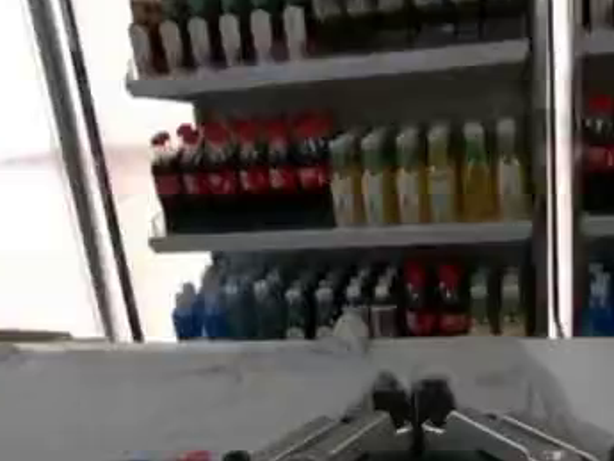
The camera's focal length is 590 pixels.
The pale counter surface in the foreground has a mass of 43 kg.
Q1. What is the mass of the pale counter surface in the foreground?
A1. 43 kg

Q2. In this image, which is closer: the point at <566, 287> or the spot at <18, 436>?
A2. The spot at <18, 436> is nearer.

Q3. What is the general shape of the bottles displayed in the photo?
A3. The bottles are tall and roughly cylindrical, narrowing towards the top.

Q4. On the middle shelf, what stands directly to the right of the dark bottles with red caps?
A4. Bottles of yellowish liquid

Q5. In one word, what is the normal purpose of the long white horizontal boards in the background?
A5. Storage

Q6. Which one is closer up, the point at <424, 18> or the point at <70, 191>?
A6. The point at <424, 18>, I think.

